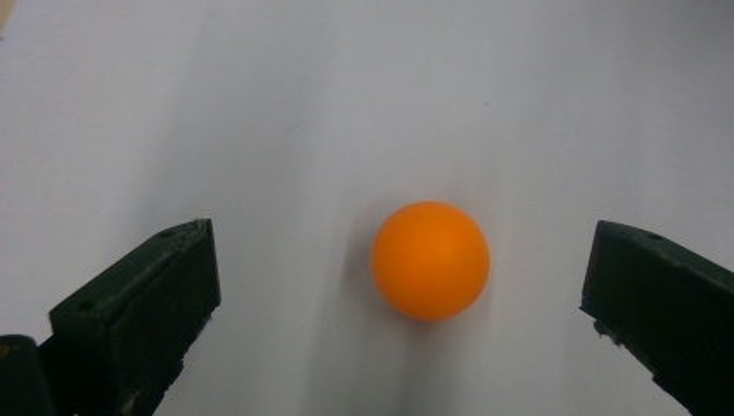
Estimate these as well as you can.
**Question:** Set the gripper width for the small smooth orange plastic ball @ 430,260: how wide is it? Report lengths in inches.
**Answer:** Roughly 1.5 inches.

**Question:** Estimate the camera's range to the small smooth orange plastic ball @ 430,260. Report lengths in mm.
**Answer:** Around 114 millimetres.

